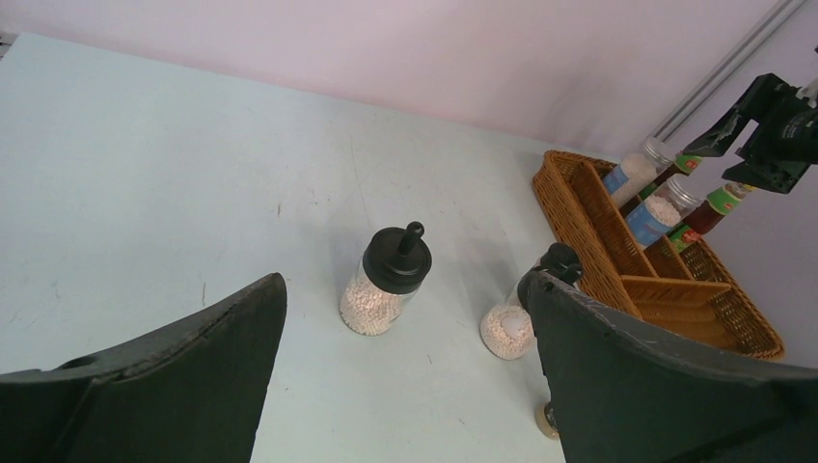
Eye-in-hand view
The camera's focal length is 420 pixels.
Q: What's the camera depth reading for the jar at pixel x=395, y=260?
A: 37.1 cm
Q: Depth estimate for the wicker tray, please.
A: 62.9 cm
Q: Measure the width of the jar at pixel x=395, y=260 from the image.
A: 5.8 cm
